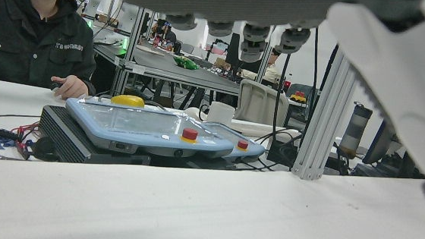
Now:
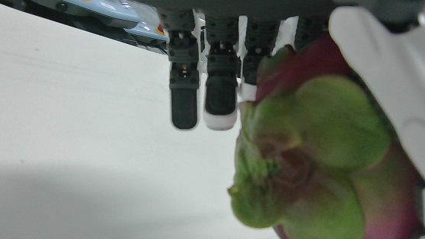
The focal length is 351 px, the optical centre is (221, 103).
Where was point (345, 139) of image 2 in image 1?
out of view
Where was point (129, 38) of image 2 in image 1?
[228, 163]
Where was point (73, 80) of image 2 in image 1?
[225, 217]
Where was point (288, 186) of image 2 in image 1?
out of view
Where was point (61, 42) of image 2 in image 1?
[198, 185]
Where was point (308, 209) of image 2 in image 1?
out of view
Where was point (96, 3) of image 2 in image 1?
[201, 142]
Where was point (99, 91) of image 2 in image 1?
[246, 223]
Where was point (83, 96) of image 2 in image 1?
[240, 231]
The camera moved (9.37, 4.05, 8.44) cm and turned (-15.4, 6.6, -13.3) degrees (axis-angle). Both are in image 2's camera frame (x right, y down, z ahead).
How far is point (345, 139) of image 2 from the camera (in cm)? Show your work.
Same point in image 1: out of view, so can't triangulate
Estimated depth ≈ 9.4 cm
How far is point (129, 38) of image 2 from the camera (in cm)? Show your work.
Same point in image 1: (228, 163)
Lens distortion: small
Without the rotation = (228, 163) rotated by (15.4, -6.6, 13.3) degrees = (185, 64)
Parallax in x = 185 - 129 = 56 px
Pixels from centre = 185 - 221 = -36 px
Depth = (focal length · move right - pixels from centre · move ahead) / parallax = (351 · 9.37 - (-36) · 8.44) / 56 = (3288.87 - (-303.84)) / 56 = 3592.71 / 56 = 64.2 cm
